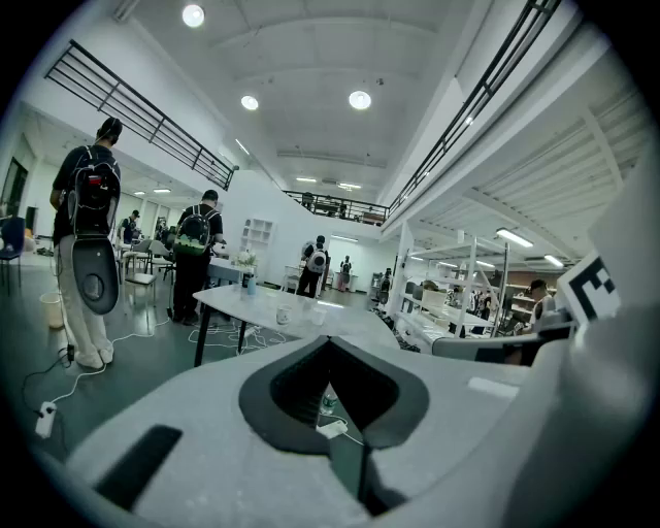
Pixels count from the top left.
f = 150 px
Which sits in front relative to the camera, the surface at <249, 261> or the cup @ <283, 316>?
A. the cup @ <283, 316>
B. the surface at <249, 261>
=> A
